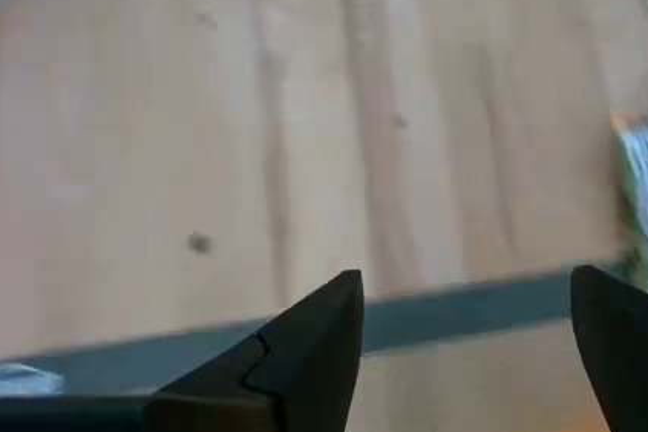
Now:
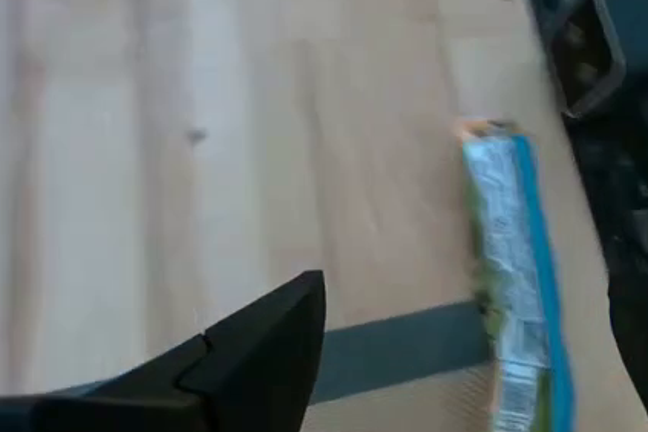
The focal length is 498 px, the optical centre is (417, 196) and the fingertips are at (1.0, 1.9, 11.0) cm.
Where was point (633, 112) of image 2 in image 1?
out of view
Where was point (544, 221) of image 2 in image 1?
out of view
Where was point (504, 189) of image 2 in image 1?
out of view
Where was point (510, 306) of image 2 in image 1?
out of view
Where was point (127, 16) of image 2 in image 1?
[341, 21]
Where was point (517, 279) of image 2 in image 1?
out of view
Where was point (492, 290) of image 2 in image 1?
[641, 249]
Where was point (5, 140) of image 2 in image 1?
[260, 126]
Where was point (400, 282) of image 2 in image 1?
[563, 242]
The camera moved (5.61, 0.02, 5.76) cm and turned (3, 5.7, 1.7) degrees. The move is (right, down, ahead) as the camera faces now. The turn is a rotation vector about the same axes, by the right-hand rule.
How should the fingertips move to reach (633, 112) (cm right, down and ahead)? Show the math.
Match in image 1: out of view, so can't triangulate
Depth ≈ 19.3 cm
Right of the camera = (x - centre x) · depth / focal length = (633 - 417) · 19.3 / 498 = 8.4 cm
Down from the camera = (y - centre y) · depth / focal length = (112 - 196) · 19.3 / 498 = -3.3 cm
Offset = (right, down, depth) - fingertips = (8.4, -3.3, 19.3) - (1.0, 1.9, 11.0) = (7.4, -5.2, 8.3) cm
Between the fingers? no
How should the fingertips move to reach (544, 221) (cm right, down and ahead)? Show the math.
Match in image 1: out of view, so can't triangulate
Depth ≈ 19.0 cm
Right of the camera = (x - centre x) · depth / focal length = (544 - 417) · 19.0 / 498 = 4.8 cm
Down from the camera = (y - centre y) · depth / focal length = (221 - 196) · 19.0 / 498 = 1.0 cm
Offset = (right, down, depth) - fingertips = (4.8, 1.0, 19.0) - (1.0, 1.9, 11.0) = (3.8, -0.9, 8.0) cm
Between the fingers? no
